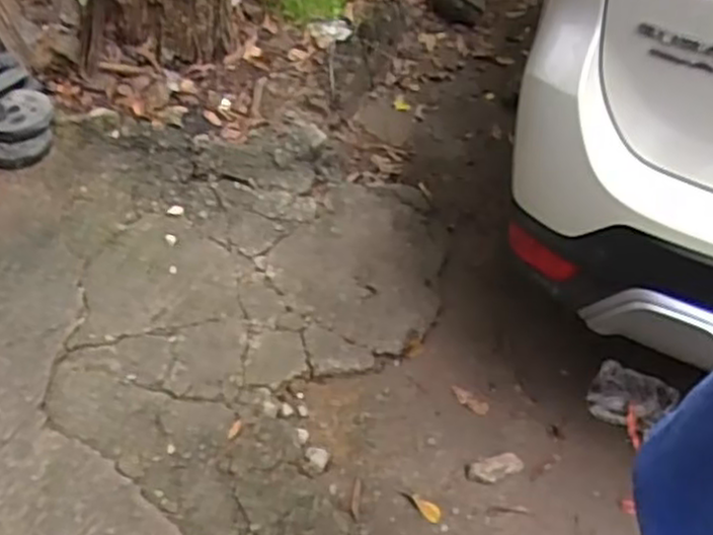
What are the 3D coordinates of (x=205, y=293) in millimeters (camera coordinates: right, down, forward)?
(-337, 58, 1710)

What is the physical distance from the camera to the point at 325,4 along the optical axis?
2.561 meters

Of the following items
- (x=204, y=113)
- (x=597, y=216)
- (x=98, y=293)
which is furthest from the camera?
(x=204, y=113)

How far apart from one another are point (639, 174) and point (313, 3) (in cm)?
164.7

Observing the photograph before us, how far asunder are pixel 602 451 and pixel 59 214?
1.301m

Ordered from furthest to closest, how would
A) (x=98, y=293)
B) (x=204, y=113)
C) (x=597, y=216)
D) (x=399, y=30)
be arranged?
(x=399, y=30)
(x=204, y=113)
(x=98, y=293)
(x=597, y=216)

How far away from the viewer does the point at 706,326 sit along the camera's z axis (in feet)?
3.778

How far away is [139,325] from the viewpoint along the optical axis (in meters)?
1.601

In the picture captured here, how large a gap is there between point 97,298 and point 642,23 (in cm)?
115.8

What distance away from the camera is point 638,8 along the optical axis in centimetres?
101.1

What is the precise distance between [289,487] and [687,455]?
1.156m

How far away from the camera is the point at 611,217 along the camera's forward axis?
1.153m

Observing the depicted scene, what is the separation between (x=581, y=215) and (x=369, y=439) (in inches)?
26.50

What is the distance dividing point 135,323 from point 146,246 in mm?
221

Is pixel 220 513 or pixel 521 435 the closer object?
pixel 220 513

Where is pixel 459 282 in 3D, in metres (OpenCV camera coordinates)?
(0.264, 0.038, 1.977)

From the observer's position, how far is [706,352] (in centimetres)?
118.0

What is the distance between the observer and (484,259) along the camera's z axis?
2.047 m

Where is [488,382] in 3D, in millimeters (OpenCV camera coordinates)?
(297, 259, 1733)

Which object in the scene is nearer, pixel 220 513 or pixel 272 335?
pixel 220 513

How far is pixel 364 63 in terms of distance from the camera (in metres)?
2.448

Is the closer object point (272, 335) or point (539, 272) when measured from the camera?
point (539, 272)

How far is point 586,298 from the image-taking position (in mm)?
1264
